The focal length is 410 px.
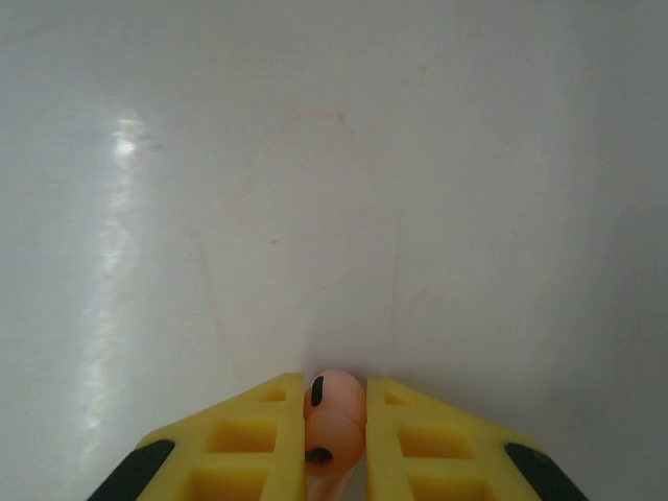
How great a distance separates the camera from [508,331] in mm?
96

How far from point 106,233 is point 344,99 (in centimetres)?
6.7

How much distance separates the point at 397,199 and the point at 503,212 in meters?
0.025

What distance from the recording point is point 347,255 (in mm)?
98

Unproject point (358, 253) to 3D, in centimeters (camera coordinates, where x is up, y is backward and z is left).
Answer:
(-0.1, -9.8, -0.7)

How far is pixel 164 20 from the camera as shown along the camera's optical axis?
0.325 ft

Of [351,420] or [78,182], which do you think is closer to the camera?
[351,420]

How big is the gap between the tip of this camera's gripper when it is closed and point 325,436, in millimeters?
16

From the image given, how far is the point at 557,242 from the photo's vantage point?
96 millimetres

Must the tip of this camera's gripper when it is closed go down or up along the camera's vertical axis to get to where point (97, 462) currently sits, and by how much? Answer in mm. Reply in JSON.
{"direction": "down", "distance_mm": 19}

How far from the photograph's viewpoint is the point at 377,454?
0.060 metres

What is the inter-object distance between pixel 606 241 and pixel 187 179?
0.101 metres

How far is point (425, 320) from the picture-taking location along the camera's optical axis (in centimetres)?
9.7

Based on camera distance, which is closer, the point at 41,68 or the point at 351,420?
the point at 351,420

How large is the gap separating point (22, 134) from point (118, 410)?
0.073 metres

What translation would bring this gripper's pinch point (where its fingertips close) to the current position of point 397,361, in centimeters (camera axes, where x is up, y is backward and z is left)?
(0.7, -0.4, -1.4)

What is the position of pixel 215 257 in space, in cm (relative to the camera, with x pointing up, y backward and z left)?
(-0.2, -9.9, 2.8)

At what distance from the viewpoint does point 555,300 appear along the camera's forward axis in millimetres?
96

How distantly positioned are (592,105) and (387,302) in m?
0.067

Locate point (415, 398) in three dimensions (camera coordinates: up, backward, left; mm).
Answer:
(-29, -78, -16)

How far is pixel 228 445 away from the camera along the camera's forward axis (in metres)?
0.071

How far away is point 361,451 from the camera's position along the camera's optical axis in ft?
0.263

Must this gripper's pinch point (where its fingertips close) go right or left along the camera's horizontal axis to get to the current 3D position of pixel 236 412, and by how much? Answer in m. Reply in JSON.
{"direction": "left", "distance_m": 0.018}

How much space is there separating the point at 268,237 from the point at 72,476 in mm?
77
